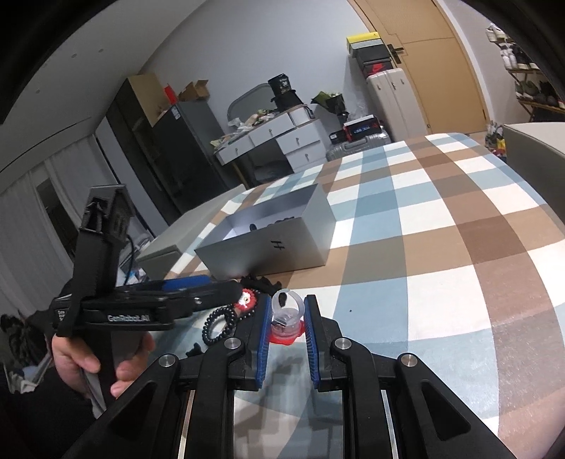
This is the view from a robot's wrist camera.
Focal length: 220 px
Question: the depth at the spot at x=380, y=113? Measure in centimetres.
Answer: 137.0 cm or so.

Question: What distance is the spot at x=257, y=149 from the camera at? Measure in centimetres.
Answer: 212.9 cm from the camera.

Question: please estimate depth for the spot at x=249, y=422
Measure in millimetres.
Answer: 119 mm from the camera.

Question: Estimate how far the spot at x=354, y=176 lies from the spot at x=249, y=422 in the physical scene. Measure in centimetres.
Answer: It's about 44.5 cm.

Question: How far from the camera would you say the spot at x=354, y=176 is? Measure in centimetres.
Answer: Close to 42.7 cm.

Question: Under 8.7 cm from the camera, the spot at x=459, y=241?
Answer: nope

